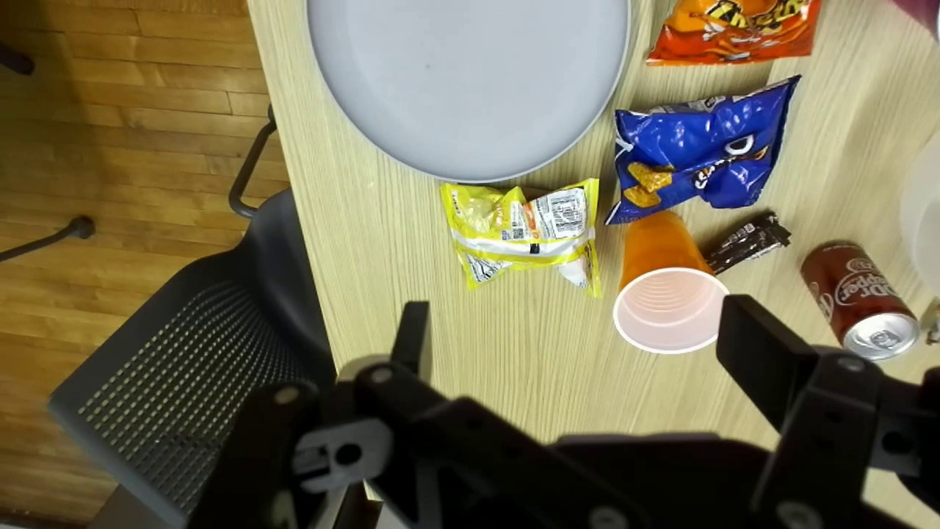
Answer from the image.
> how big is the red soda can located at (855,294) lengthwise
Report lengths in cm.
Around 11.3cm long.
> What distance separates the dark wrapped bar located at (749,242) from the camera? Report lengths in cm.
Depth: 50.3cm.
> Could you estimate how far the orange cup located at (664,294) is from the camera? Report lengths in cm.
Depth: 50.0cm.
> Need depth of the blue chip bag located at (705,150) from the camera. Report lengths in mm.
I'd estimate 430mm.
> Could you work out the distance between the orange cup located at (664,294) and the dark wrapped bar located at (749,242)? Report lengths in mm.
My estimate is 93mm.
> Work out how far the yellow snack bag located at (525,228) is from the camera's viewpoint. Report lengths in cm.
It's 49.9cm away.
